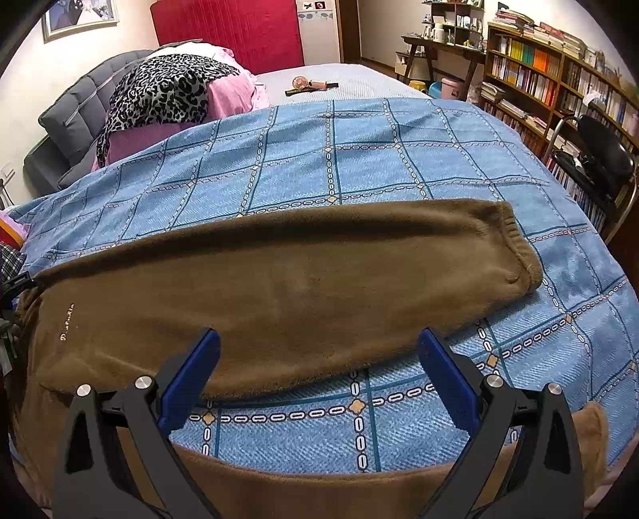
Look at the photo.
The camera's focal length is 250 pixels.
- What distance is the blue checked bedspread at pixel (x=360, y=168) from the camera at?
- 36.8 cm
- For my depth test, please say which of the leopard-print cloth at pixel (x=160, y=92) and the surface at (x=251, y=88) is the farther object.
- The surface at (x=251, y=88)
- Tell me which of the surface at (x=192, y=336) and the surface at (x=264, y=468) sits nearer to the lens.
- The surface at (x=264, y=468)
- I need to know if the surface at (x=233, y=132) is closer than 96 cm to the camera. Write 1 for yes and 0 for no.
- 1
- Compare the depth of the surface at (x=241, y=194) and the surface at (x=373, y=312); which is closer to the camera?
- The surface at (x=373, y=312)
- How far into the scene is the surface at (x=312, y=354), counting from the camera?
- 19.3 cm
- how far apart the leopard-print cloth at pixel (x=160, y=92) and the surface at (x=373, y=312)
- 106.0 cm
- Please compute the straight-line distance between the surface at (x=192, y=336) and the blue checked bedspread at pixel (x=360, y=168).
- 33.2 cm
